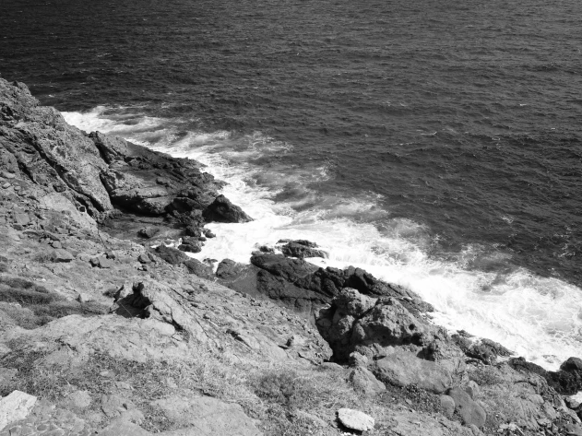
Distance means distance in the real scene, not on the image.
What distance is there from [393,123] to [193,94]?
25177 mm

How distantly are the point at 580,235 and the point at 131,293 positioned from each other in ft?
112

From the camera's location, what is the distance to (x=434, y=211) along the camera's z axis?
44.9 meters

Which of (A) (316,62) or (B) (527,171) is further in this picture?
(A) (316,62)

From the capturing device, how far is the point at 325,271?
35.9 meters

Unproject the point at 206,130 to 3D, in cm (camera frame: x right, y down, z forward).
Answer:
(-916, -945, 5915)

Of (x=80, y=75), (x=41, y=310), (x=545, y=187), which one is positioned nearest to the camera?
(x=41, y=310)

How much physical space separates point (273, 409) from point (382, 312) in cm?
1024

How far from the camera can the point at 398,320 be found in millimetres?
25779

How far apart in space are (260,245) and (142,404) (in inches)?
978

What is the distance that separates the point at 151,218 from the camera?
4195 centimetres

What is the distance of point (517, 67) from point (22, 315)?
223 feet

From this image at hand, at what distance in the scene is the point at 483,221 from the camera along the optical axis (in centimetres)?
4335

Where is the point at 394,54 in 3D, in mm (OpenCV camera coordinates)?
(14635, -23188, 79184)

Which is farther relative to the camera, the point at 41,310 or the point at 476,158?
the point at 476,158

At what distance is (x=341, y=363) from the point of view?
25770 mm

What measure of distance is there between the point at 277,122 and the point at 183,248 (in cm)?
2635

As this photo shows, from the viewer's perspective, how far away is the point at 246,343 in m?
22.8

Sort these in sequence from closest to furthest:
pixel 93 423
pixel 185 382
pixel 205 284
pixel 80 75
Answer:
1. pixel 93 423
2. pixel 185 382
3. pixel 205 284
4. pixel 80 75

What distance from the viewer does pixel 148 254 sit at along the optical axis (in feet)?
106

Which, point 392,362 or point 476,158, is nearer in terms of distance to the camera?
point 392,362

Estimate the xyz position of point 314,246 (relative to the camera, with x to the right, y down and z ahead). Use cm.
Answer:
(165, 206, 3975)

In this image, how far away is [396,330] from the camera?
25.4 metres
